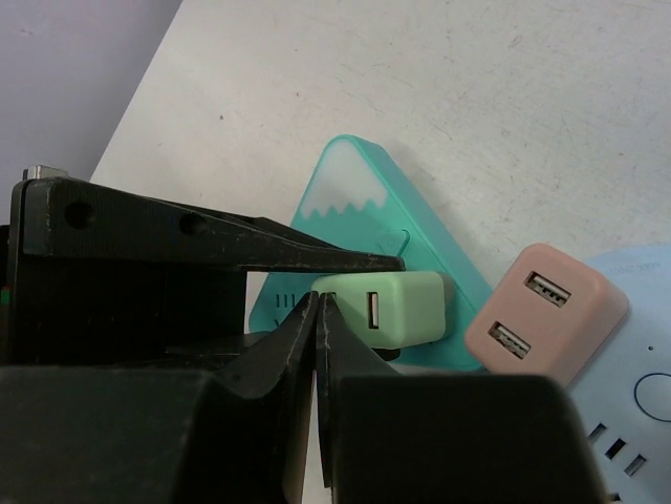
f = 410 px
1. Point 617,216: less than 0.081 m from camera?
No.
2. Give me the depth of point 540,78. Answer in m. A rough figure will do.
0.21 m or so.
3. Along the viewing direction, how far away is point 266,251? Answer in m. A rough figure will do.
Close to 0.14 m.
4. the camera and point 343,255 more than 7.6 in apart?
No.
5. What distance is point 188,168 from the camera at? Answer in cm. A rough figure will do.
Roughly 42 cm.
